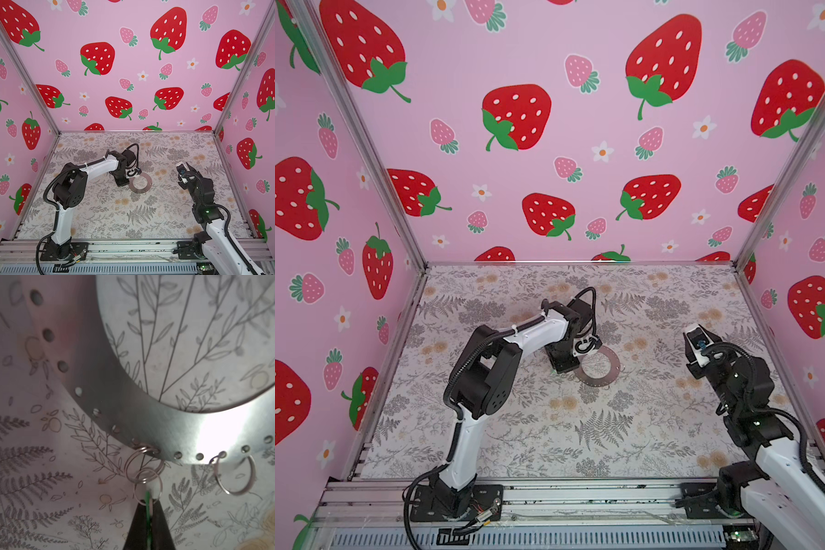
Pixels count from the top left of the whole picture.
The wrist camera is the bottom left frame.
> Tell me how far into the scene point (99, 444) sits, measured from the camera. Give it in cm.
9 cm
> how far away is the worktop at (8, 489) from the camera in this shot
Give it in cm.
11 cm
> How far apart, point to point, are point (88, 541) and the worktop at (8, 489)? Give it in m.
0.07 m
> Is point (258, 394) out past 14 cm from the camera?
Nope
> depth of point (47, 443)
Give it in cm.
9 cm
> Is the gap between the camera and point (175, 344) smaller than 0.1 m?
Yep
